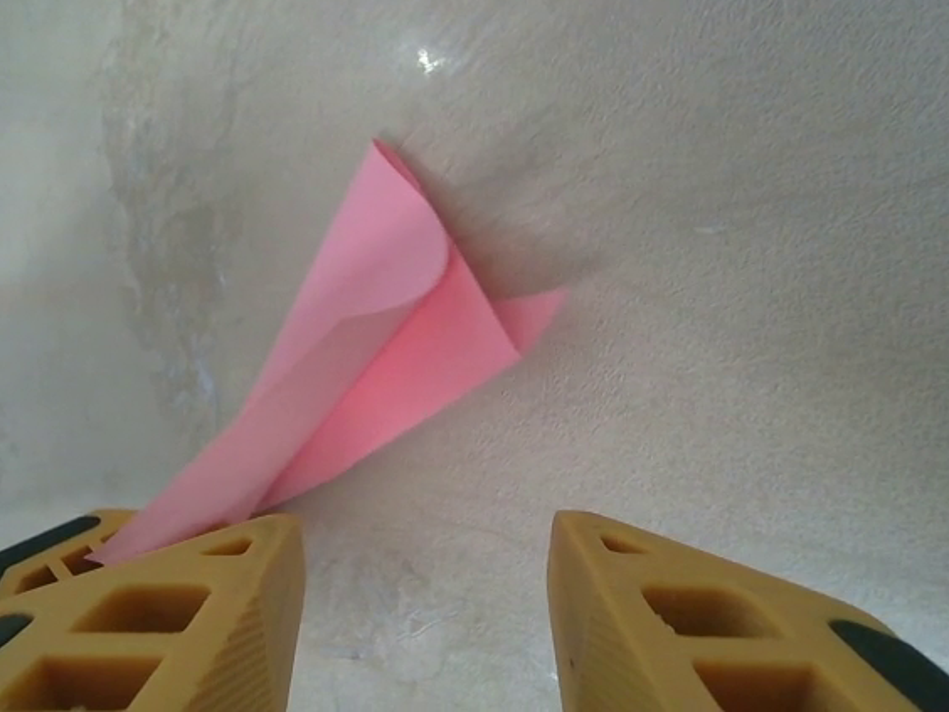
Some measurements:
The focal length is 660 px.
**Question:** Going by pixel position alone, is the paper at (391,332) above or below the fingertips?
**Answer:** above

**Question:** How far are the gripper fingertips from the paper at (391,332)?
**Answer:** 89 millimeters

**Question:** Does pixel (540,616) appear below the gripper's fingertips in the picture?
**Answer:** yes

